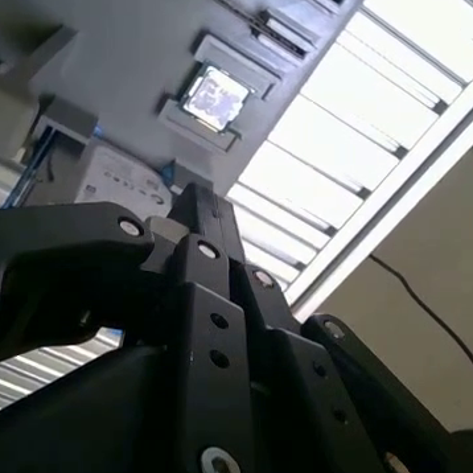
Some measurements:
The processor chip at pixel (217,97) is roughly 1.4 in across.
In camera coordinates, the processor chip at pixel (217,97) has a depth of 13.3 in.
